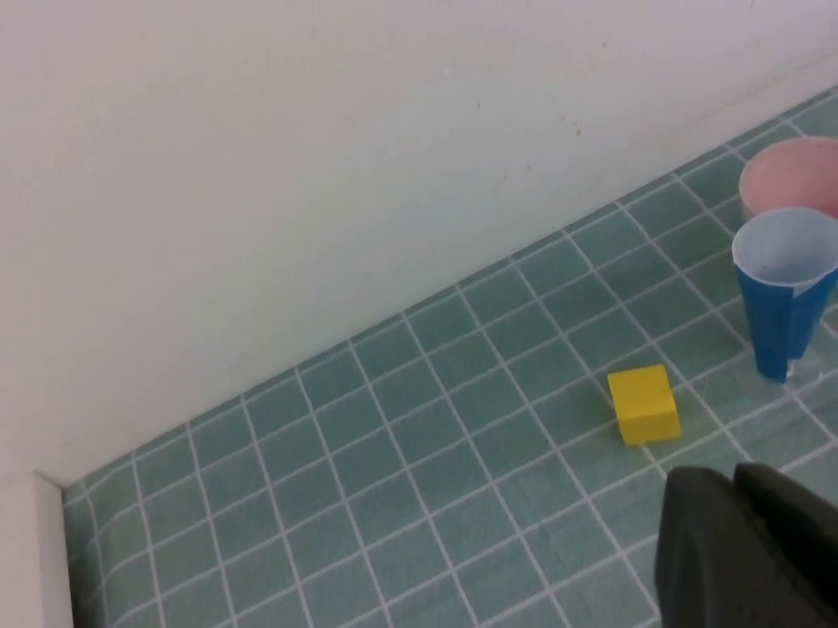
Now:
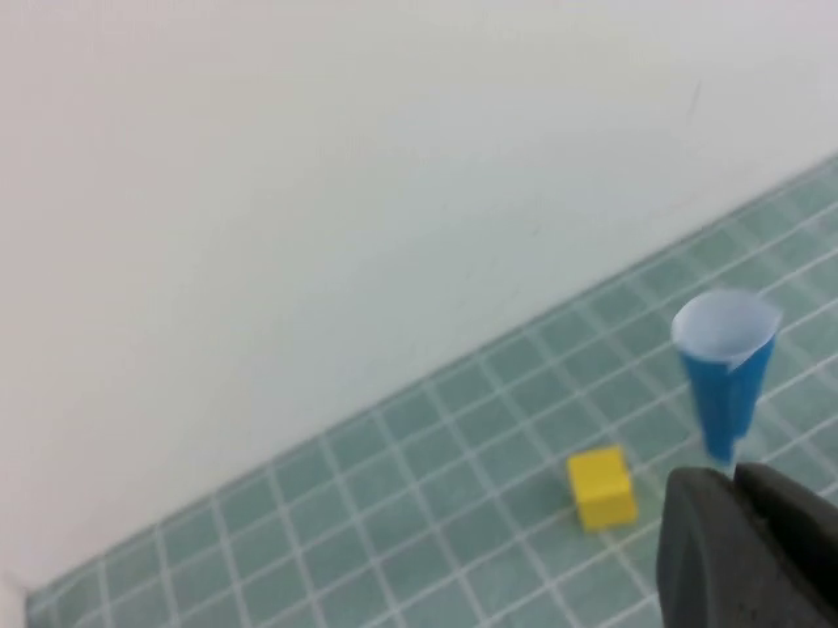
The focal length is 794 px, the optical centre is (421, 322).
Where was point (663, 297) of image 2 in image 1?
[713, 203]
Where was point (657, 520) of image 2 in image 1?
[699, 438]
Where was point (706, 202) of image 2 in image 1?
[766, 99]
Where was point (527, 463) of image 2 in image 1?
[564, 376]
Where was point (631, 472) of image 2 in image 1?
[675, 390]
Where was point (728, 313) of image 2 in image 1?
[796, 231]
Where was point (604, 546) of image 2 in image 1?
[645, 462]
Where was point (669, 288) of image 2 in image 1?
[721, 193]
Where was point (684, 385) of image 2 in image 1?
[735, 298]
